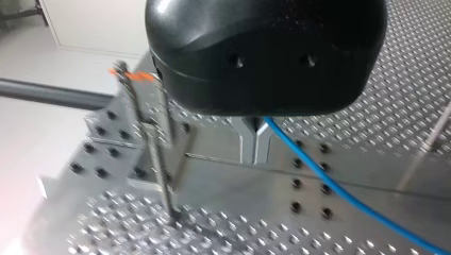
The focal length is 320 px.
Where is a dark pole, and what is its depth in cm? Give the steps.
Position in the image: (23, 90)
Edges: (54, 104), (56, 88)
Size in the image = sqrt((56 - 54)**2 + (104 - 88)**2) = 16 px
Real size ~ 2.6 cm
Distance from the camera = focal length * real size / size in the image = 320 * 2.6 / 16 = 52.0 cm
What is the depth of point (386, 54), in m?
0.553
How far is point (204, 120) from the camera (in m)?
0.422
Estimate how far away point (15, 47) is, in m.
1.827
